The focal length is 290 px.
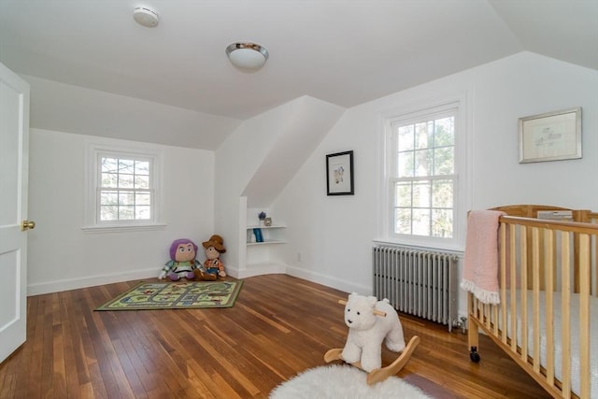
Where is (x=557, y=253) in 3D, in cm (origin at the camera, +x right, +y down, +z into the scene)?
(171, 36, 190)

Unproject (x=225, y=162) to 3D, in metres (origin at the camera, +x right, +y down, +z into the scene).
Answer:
(-1.13, -0.57, 4.41)

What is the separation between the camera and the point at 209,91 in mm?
2939

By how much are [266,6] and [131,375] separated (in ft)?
7.77

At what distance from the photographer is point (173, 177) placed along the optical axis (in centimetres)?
430

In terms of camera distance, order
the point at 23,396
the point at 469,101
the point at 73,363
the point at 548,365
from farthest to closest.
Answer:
the point at 469,101, the point at 73,363, the point at 23,396, the point at 548,365

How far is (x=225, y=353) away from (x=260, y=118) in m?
2.78

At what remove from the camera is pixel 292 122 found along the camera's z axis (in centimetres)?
333

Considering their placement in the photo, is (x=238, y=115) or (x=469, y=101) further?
(x=238, y=115)

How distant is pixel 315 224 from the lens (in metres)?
3.86

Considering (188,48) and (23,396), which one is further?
(188,48)

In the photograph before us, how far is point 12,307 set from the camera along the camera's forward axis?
6.61 ft

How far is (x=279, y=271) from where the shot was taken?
4363 mm

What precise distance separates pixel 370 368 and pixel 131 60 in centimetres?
283

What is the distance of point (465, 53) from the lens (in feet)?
7.16

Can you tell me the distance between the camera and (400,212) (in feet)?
9.94

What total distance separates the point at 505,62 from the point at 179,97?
3045 mm

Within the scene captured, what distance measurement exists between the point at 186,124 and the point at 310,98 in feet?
5.87

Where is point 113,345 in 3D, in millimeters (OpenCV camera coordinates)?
(-1381, 1085, 2135)

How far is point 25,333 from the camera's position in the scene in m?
2.19

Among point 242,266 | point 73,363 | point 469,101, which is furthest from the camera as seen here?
point 242,266

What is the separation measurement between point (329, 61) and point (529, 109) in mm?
1542

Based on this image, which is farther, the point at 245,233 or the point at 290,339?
the point at 245,233
